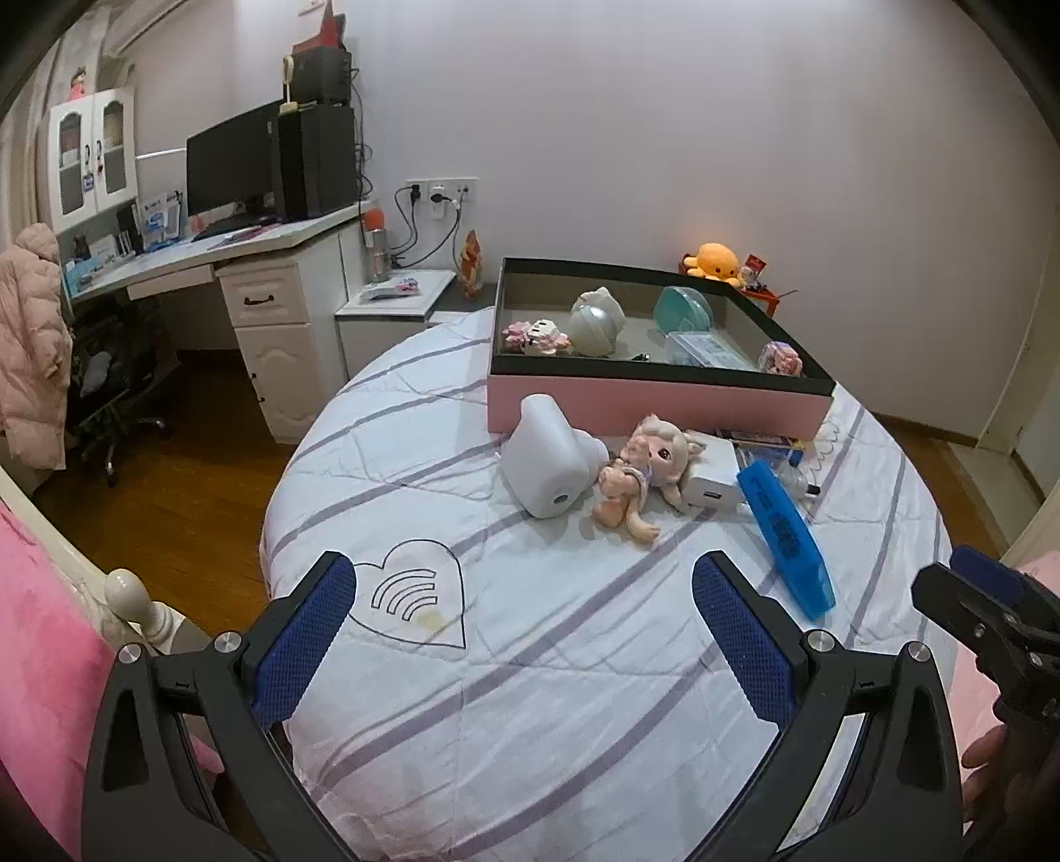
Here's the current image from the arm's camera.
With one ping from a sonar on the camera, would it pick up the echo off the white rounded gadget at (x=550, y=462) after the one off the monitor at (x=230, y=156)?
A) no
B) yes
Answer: A
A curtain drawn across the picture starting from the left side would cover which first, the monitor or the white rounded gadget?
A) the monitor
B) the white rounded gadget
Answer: A
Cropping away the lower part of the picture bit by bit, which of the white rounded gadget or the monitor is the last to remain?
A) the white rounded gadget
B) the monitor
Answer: B
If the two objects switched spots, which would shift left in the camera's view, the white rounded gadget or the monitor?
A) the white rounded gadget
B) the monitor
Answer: A
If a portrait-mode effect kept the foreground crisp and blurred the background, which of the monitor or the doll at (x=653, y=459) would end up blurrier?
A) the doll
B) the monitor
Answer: B
